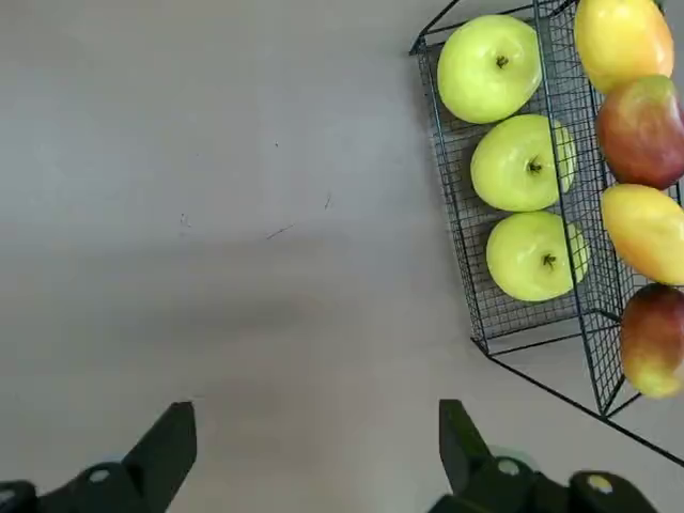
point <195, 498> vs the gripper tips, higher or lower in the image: lower
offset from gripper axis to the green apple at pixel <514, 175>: right by 19cm and up by 11cm
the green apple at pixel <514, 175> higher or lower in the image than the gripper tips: higher
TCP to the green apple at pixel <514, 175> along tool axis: 30cm
